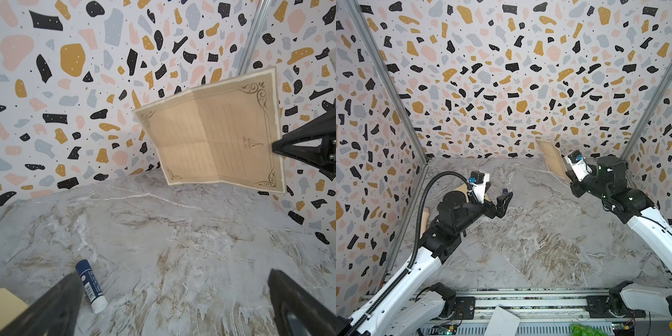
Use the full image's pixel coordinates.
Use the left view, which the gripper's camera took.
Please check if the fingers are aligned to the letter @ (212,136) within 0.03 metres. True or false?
False
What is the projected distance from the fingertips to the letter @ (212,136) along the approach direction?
Around 0.249 metres forward.
